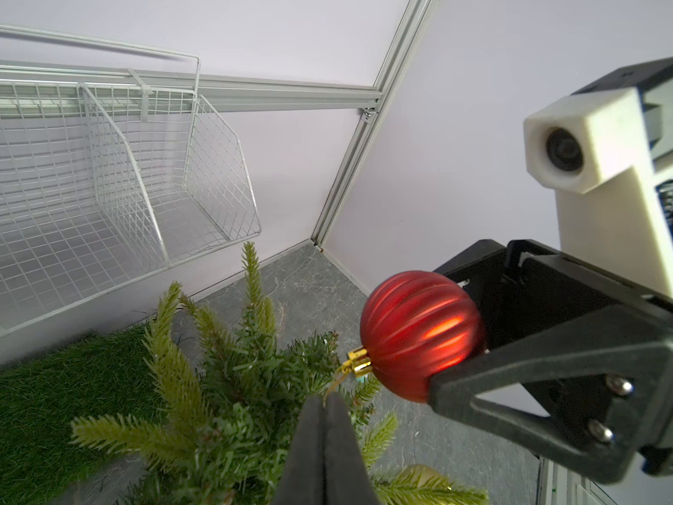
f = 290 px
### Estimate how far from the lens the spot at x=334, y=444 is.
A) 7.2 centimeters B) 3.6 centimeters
A)

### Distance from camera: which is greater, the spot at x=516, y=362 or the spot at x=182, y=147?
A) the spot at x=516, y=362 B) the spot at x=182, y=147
B)

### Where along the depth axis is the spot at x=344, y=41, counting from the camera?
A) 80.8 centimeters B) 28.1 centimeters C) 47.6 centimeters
C)

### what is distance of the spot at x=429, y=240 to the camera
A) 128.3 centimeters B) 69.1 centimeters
B)

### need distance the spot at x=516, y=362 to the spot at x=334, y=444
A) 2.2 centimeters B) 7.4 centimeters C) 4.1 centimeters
B)

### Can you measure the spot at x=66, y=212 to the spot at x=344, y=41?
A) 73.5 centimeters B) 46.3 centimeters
B)

